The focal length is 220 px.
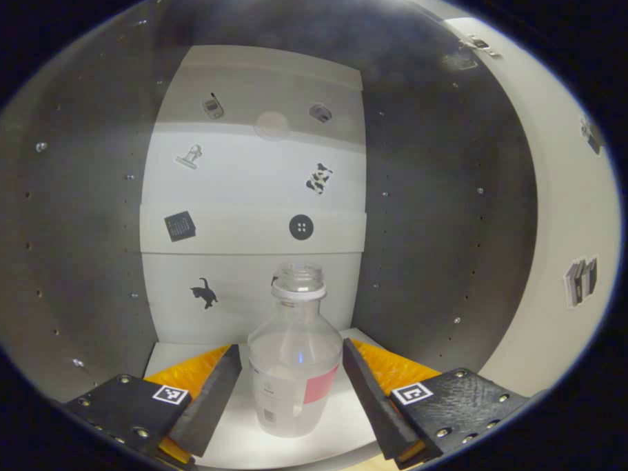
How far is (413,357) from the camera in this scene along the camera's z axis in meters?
0.247

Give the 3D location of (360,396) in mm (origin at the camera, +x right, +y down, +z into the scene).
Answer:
(30, 104, 92)

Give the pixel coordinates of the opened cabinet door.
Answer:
(569,210)

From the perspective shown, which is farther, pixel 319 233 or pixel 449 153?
pixel 319 233

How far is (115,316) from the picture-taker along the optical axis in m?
0.142

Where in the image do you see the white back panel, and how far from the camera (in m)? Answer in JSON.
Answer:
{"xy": [255, 182], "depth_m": 0.300}

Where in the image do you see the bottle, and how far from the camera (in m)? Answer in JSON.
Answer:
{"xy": [295, 357], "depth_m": 0.106}

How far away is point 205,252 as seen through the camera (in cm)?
28.0

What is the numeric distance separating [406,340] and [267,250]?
259 millimetres

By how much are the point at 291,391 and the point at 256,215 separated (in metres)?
0.256

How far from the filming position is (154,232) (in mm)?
246

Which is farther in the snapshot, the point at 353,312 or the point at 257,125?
the point at 353,312

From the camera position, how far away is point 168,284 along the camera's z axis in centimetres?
26.1

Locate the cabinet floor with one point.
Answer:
(327, 430)

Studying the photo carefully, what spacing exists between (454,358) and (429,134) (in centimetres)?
32.3

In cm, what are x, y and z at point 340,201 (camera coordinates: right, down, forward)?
(4.4, -6.3, 35.6)

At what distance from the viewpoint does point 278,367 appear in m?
0.103

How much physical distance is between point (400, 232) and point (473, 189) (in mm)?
135

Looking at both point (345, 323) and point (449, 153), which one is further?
point (345, 323)

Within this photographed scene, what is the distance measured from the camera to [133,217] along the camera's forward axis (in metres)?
0.210

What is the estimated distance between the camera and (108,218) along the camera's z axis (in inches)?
5.80
